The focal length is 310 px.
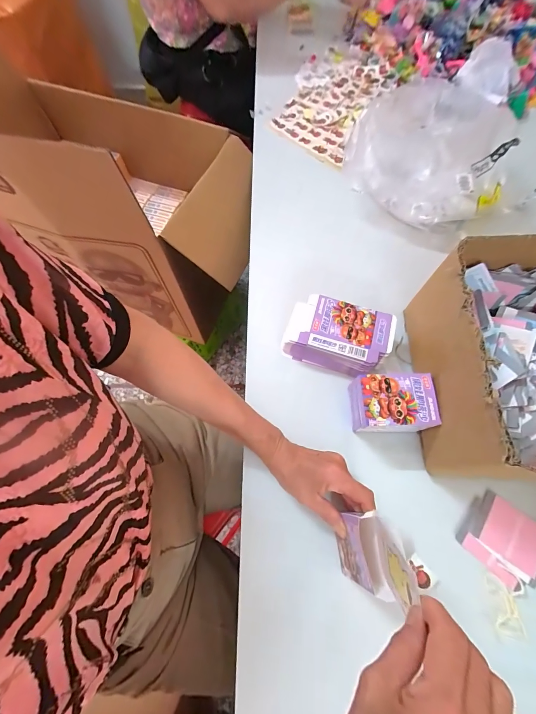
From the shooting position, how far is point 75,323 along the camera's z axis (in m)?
0.258

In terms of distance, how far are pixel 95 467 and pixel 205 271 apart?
47.1cm

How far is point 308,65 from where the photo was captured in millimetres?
768

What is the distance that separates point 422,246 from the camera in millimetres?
568

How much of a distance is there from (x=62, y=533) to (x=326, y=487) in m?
0.250

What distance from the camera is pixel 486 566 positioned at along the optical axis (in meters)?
0.371

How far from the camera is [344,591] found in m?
0.362

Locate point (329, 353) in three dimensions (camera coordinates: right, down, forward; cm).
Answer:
(9.0, -0.5, 44.3)

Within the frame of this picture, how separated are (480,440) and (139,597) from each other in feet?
1.250

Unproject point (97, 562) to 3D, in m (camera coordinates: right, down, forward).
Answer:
(-0.145, 0.175, 0.261)

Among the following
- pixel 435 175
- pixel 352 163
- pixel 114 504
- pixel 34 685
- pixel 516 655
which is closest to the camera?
pixel 34 685

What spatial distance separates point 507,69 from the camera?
692 mm

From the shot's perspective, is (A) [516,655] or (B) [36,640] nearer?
(B) [36,640]

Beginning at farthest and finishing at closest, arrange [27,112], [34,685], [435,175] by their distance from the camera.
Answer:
[27,112], [435,175], [34,685]

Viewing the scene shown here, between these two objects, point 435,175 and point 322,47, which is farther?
point 322,47

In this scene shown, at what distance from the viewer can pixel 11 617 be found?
0.595ft

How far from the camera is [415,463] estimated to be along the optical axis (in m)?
0.417

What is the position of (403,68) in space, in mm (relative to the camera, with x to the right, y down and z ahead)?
(315, -673, 712)

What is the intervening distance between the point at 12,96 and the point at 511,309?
1.170m

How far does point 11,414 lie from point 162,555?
0.253 m

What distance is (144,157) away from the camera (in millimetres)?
842

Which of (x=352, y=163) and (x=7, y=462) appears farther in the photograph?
(x=352, y=163)

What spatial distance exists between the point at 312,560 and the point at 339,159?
720 millimetres
